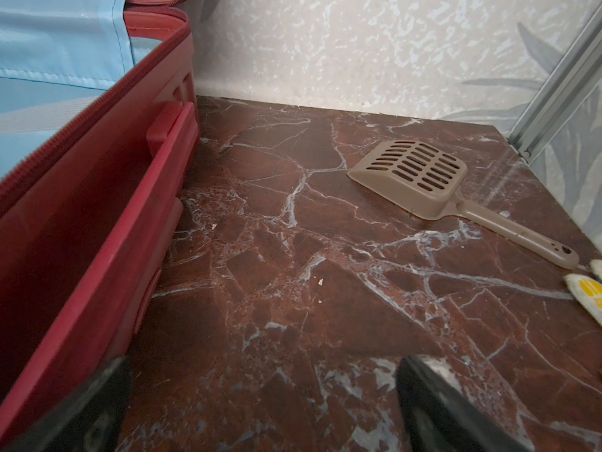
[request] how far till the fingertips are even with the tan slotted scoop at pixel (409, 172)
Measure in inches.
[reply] Approx. 7.7 inches.
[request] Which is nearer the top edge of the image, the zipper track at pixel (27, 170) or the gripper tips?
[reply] The zipper track at pixel (27, 170) is closer to the top edge than the gripper tips.
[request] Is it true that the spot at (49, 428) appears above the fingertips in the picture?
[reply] No.
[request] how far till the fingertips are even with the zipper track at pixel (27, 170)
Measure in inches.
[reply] Approx. 1.0 inches.
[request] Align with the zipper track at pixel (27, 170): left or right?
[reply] Confirmed: left.
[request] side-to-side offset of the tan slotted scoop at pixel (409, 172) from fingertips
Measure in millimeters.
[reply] Something like 144 millimeters to the right.
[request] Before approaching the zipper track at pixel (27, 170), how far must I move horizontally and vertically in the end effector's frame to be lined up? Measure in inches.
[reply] Shift 3.2 inches to the left and 2.3 inches up.
